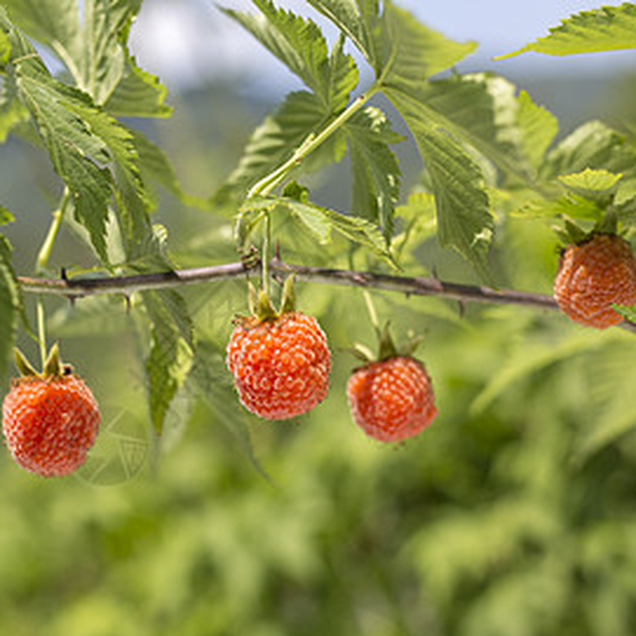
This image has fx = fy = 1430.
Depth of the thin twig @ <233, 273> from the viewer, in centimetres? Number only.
26.2

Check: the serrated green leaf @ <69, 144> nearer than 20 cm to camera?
no

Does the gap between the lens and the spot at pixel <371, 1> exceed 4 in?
yes

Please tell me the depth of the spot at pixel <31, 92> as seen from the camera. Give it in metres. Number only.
0.235

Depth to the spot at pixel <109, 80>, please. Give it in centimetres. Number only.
28.8

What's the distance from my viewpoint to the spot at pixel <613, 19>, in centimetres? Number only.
24.7

